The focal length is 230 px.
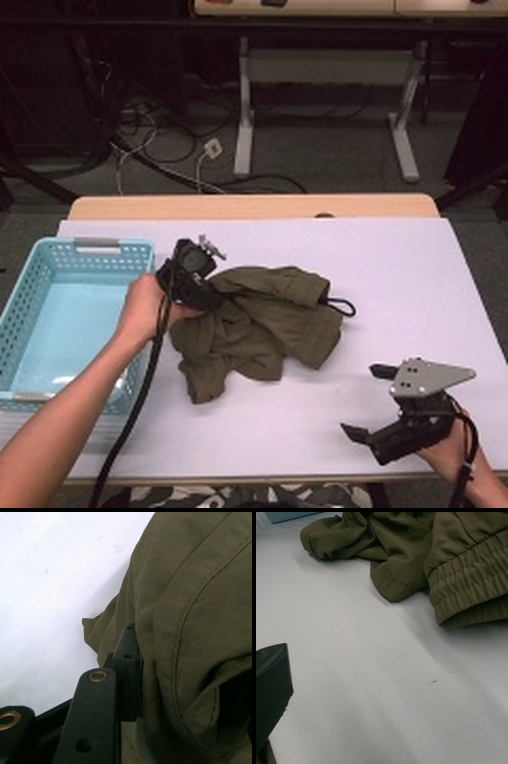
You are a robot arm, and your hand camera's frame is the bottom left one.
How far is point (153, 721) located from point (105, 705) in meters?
0.029

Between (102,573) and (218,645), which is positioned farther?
(102,573)

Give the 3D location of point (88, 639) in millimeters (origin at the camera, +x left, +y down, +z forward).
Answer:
(28, 1, 179)

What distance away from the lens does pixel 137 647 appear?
9.0 cm

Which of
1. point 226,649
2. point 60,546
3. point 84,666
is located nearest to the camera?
point 226,649

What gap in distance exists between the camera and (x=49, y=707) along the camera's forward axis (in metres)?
0.177

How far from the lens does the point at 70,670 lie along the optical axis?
0.590 feet

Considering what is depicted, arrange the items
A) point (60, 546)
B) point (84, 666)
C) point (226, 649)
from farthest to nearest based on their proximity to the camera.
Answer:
point (60, 546), point (84, 666), point (226, 649)

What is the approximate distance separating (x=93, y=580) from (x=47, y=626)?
52 mm

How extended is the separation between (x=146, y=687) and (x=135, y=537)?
153 mm

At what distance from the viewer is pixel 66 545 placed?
20.5 centimetres

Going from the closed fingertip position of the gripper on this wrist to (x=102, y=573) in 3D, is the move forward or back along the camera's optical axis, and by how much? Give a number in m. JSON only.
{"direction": "forward", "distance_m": 0.082}

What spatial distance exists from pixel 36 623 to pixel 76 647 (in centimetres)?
3.9

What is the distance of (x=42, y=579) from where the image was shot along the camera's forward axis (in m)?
0.202

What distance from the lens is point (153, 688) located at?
8.3cm

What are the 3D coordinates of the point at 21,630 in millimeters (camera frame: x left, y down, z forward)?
(82, -5, 195)

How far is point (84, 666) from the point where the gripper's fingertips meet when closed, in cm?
8.9

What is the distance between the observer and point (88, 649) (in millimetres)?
181

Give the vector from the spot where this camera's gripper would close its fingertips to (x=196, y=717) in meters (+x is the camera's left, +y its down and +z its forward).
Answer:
(0.002, 0.020, -0.036)

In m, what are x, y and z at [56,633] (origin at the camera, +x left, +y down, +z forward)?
(0.054, -0.004, 0.189)

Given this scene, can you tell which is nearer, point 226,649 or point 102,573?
point 226,649

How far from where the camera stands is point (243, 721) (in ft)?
0.252

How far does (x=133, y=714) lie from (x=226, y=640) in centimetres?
4.2

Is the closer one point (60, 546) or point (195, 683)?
point (195, 683)

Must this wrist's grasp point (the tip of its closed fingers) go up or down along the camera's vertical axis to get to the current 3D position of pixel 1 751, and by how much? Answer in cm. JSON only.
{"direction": "down", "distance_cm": 1.7}

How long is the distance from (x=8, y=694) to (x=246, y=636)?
0.578ft

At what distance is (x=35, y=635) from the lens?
0.629 feet
